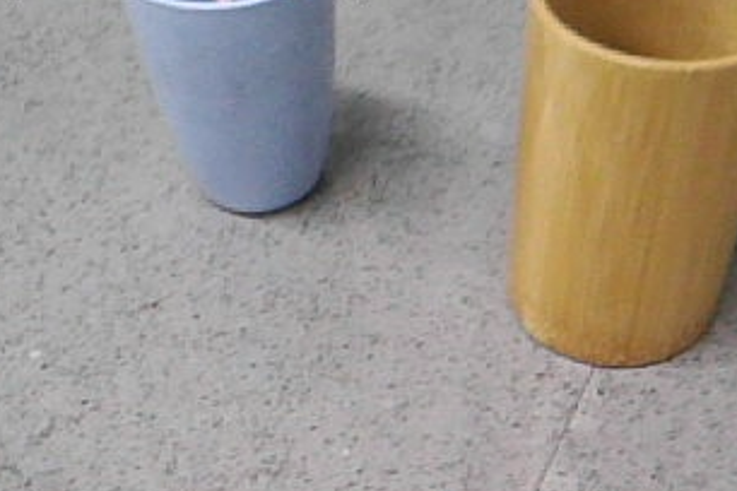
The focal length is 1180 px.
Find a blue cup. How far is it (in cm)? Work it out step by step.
Pixel: (239, 71)
Edges: (140, 51), (333, 51)
Span in pixels = 333 - 140 = 193 px
Real span ≈ 7.0 cm
Depth = focal length × real span / span in pixels = 1180 × 7.0 / 193 = 42.8 cm
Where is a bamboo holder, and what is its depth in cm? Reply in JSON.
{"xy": [661, 18], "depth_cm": 40.0}
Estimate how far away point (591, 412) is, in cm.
41.7
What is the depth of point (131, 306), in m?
0.455
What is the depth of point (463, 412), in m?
0.418
